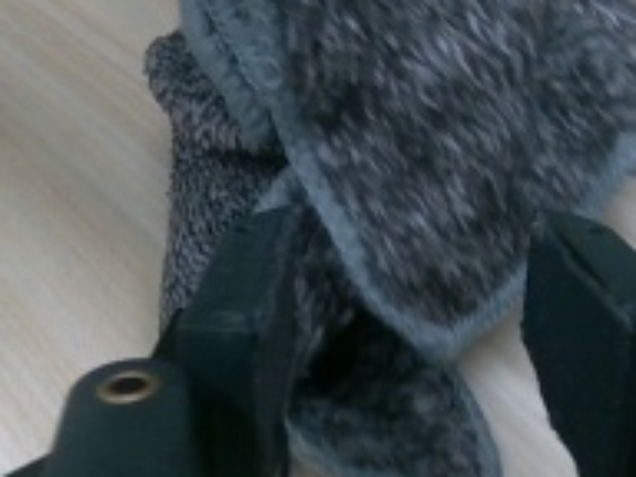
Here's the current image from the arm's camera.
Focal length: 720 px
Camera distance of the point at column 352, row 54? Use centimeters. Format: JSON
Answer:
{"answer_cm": 10.6}
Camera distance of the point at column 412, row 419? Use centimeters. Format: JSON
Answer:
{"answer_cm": 12.0}
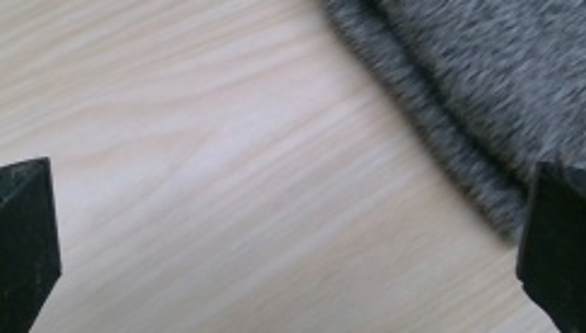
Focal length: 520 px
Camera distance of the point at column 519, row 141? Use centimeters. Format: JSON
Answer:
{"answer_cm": 15.1}
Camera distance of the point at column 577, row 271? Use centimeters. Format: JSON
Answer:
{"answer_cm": 8.6}
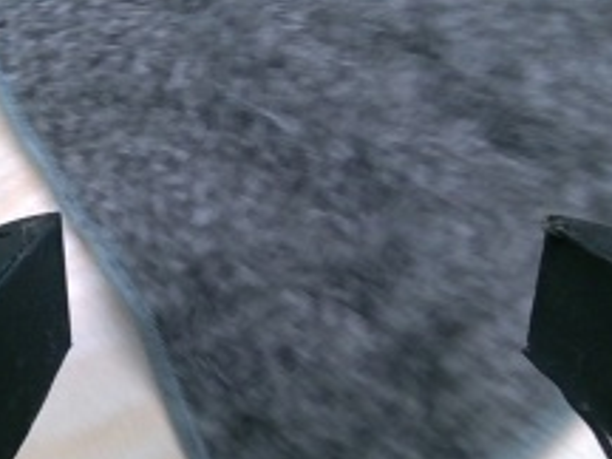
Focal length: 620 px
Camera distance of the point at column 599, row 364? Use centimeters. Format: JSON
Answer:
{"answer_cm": 8.8}
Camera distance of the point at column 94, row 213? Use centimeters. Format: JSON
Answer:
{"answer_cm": 16.8}
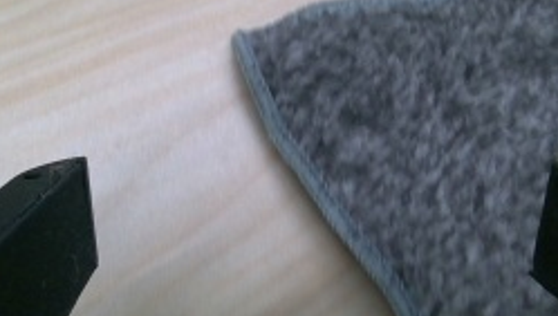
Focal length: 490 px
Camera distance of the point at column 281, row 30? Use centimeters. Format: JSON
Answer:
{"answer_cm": 15.4}
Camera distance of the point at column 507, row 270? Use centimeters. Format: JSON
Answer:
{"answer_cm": 13.4}
